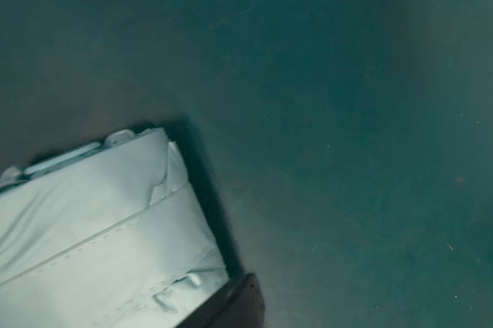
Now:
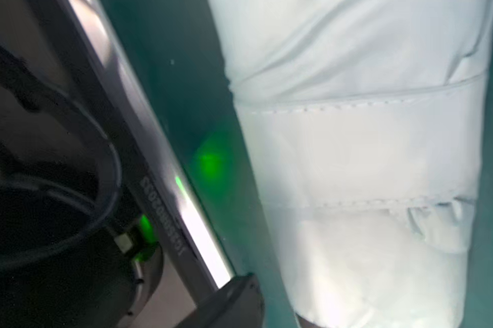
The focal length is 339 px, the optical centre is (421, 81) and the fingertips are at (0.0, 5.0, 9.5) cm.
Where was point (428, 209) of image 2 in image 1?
[169, 289]
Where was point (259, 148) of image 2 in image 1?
[5, 321]
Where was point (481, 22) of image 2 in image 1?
[164, 162]
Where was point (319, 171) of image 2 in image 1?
[67, 308]
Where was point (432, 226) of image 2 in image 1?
[179, 299]
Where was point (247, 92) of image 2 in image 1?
out of view
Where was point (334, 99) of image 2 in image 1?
[61, 253]
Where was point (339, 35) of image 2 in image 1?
[51, 212]
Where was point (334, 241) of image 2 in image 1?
out of view
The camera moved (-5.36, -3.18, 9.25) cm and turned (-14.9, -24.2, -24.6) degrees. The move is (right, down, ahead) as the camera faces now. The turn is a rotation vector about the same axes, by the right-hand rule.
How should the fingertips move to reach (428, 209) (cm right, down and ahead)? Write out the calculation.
Match in image 1: (169, 289)
Lens distortion: small, but non-square pixels can throw off triangulation
Depth ≈ 9.5 cm
Right of the camera ≈ 0.2 cm
Down from the camera ≈ 3.4 cm
Offset = (right, down, depth) - fingertips = (0.2, 3.4, 9.5) - (0.0, 5.0, 9.5) = (0.2, -1.6, 0.0) cm
Between the fingers? maybe
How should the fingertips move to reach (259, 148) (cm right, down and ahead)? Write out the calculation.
Match in image 1: (5, 321)
Lens distortion: small, but non-square pixels can throw off triangulation
Depth ≈ 8.6 cm
Right of the camera = (x - centre x) * depth / focal length = (259 - 421) * 8.6 / 339 = -4.1 cm
Down from the camera = (y - centre y) * depth / focal length = (148 - 81) * 8.6 / 339 = 1.7 cm
Offset = (right, down, depth) - fingertips = (-4.1, 1.7, 8.6) - (0.0, 5.0, 9.5) = (-4.1, -3.3, -0.9) cm
Between the fingers? no
